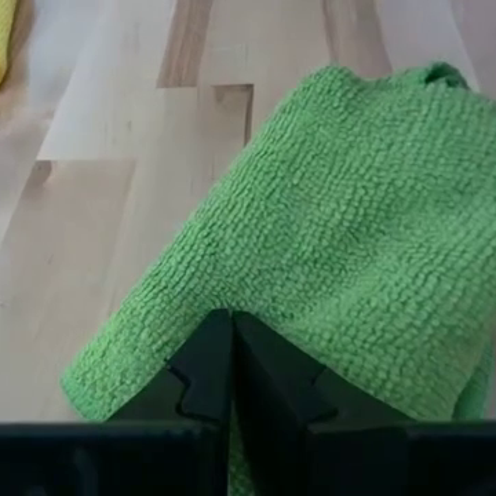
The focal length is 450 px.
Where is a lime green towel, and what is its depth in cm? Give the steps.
Pixel: (376, 226)
Opposite edges: (198, 208), (488, 346)
Span in pixels = √((488 − 198)² + (346 − 208)²) = 321 px
True span ≈ 7.2 cm
Distance = focal length × true span / span in pixels = 450 × 7.2 / 321 = 10.1 cm
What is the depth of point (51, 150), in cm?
18.4
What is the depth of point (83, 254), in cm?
15.2
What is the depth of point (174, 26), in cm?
22.3
